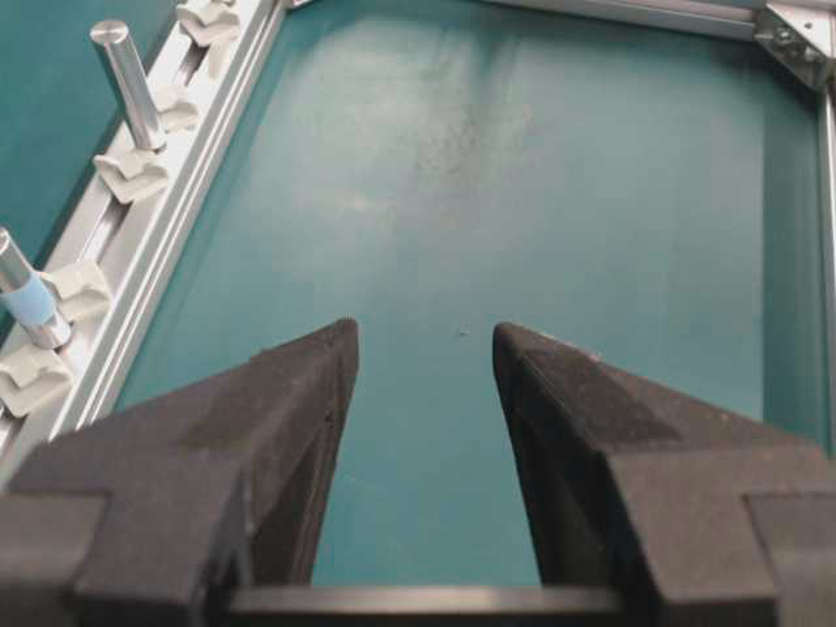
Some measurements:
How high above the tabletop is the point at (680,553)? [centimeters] Relative to the tabletop, the height of the point at (680,553) is 20.5 cm.
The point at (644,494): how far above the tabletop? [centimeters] The point at (644,494) is 20.2 cm above the tabletop.
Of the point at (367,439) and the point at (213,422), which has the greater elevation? Of the point at (367,439) and the point at (213,422), the point at (213,422) is higher.
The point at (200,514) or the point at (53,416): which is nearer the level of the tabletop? Of the point at (200,514) and the point at (53,416), the point at (53,416) is lower.
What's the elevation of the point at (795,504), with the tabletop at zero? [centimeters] Measured up from the tabletop, the point at (795,504) is at 20.4 cm.
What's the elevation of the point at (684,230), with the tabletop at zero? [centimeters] Relative to the tabletop, the height of the point at (684,230) is 0.0 cm.
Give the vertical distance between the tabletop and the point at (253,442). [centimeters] Measured up from the tabletop, the point at (253,442) is at 19.6 cm.
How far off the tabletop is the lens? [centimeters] The camera is 26.3 cm above the tabletop.
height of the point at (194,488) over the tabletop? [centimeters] Relative to the tabletop, the height of the point at (194,488) is 20.2 cm.
